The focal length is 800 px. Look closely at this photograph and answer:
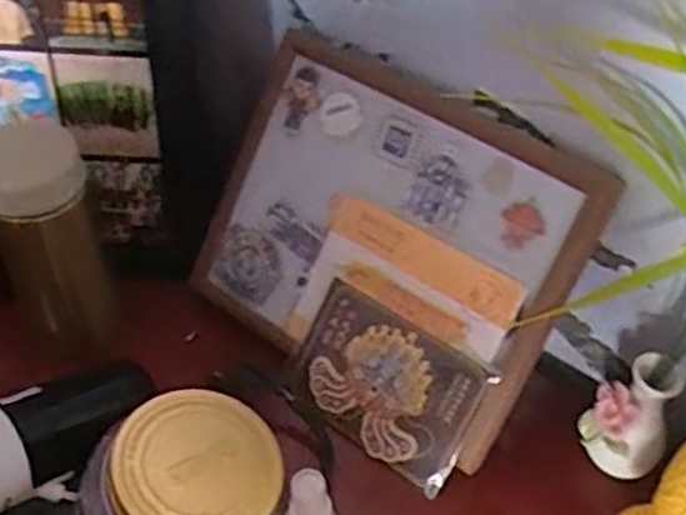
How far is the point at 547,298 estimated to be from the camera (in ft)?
1.709

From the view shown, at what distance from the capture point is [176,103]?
0.588m

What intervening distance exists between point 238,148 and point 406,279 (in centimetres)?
17.9

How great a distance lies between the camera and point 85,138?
0.629m

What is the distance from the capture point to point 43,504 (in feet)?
1.674

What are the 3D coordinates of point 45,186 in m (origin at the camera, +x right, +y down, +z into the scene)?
(-0.194, -0.046, 0.528)

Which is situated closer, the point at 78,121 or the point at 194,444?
the point at 194,444

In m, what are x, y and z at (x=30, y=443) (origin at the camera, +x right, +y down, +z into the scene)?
(-0.195, 0.116, 0.507)

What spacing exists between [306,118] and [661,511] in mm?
369

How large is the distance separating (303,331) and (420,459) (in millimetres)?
130

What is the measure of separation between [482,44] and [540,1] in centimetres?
5.4

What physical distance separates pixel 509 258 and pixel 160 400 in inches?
9.58

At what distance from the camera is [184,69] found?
0.568m

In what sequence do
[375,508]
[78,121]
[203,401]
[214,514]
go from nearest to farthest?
[214,514]
[203,401]
[375,508]
[78,121]

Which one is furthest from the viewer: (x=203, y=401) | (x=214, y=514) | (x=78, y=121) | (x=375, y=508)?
(x=78, y=121)

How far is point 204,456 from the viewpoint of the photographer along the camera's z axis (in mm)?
466

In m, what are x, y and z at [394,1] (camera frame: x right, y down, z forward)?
(0.036, -0.179, 0.556)

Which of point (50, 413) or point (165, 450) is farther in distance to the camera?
point (50, 413)

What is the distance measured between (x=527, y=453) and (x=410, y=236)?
18.4 cm

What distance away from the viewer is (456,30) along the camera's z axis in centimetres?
53.8

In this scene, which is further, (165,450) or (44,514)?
(44,514)

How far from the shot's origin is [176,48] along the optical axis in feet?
1.821

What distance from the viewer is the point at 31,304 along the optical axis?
65.7 cm
